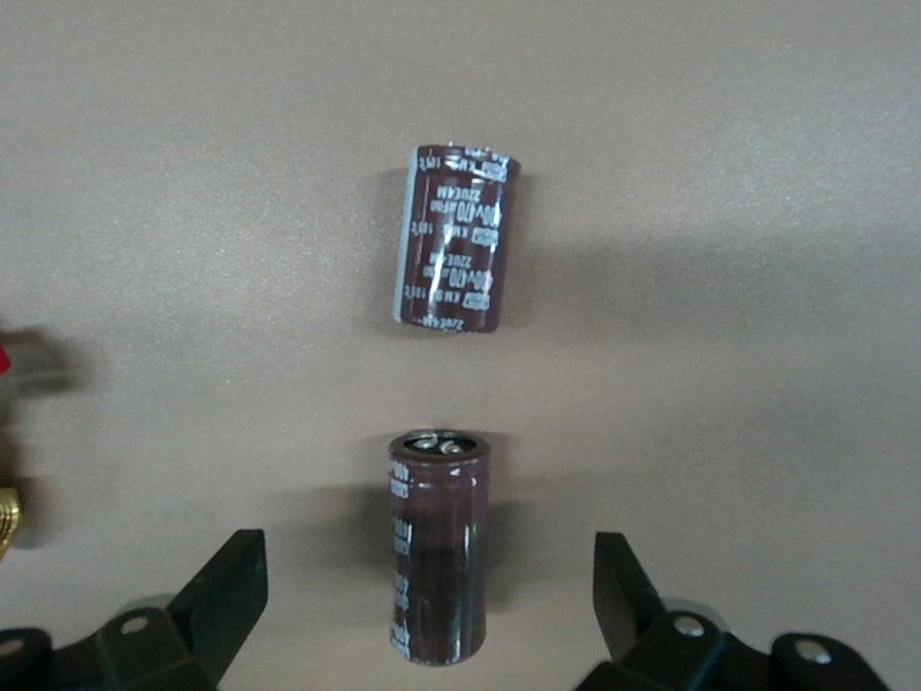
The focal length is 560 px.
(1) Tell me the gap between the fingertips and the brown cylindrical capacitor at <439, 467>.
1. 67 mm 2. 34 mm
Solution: 2
